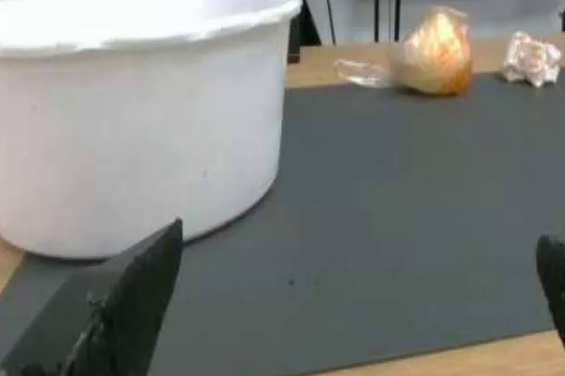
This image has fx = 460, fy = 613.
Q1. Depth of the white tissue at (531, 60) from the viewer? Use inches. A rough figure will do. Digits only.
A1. 20

